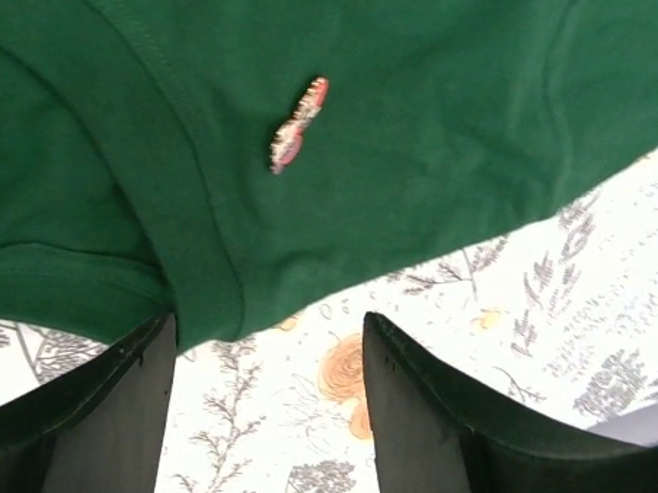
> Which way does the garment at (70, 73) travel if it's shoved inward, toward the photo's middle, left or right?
Right.
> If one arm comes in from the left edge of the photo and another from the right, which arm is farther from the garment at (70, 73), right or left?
Right.
